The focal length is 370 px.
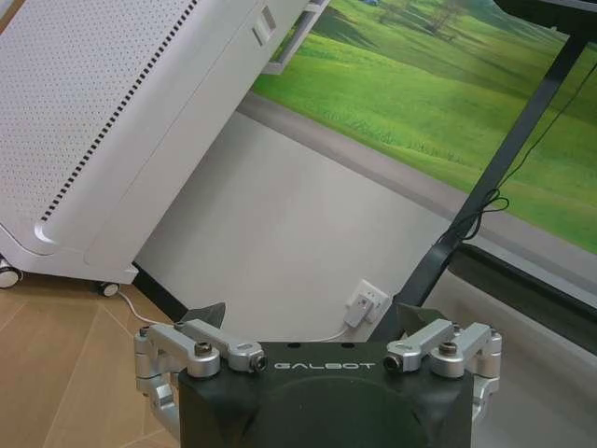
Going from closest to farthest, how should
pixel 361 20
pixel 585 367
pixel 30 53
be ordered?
pixel 585 367
pixel 30 53
pixel 361 20

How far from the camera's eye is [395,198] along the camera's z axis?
1.03 meters

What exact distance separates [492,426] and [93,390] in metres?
0.86

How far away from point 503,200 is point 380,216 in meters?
0.32

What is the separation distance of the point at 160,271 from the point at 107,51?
67.7 cm

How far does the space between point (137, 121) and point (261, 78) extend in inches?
23.93

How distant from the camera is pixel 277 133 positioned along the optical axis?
1.20 metres

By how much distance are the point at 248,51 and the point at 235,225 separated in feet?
1.67

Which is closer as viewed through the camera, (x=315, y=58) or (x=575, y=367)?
(x=575, y=367)

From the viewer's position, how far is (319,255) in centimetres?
106.1

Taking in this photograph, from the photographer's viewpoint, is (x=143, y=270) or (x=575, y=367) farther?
(x=143, y=270)

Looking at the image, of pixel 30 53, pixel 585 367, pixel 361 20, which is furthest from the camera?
pixel 361 20

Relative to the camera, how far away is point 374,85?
113.6 centimetres

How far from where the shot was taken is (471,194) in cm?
84.9

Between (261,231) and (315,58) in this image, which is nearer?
(261,231)

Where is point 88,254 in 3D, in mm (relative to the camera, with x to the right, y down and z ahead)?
(-491, 66, 870)

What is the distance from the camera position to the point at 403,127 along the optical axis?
107.4cm

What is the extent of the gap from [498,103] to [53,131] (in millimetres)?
1131

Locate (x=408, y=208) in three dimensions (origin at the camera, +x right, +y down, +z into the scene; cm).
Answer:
(31.9, -5.0, 101.3)

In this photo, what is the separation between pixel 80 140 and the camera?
0.78 meters

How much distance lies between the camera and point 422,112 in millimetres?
1067

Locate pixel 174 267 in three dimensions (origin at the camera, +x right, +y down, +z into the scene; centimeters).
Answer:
(-39.1, 13.4, 120.6)

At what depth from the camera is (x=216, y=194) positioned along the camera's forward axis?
48.06 inches
